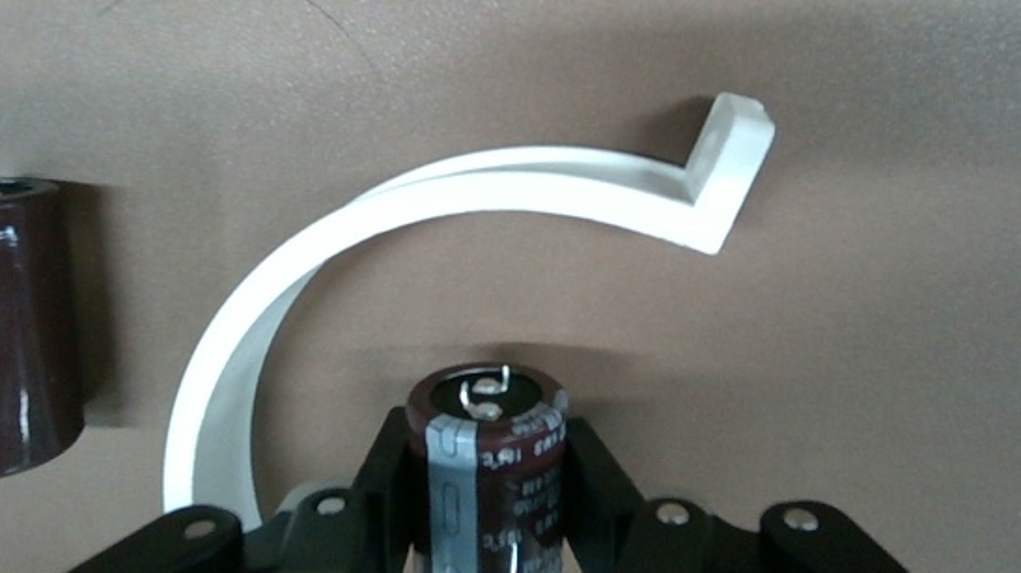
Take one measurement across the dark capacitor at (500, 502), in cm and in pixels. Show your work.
Real size: about 2.5 cm
Endpoints: (426, 502), (560, 502)
Apparent size = 560 - 426 = 134 px
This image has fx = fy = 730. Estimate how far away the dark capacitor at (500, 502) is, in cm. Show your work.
Distance = focal length * real size / apparent size = 730 * 2.5 / 134 = 13.6 cm
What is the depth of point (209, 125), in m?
0.16
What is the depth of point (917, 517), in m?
0.16
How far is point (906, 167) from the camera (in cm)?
14.7
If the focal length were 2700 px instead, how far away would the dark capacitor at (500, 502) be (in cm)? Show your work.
Distance = focal length * real size / apparent size = 2700 * 2.5 / 134 = 50.4 cm
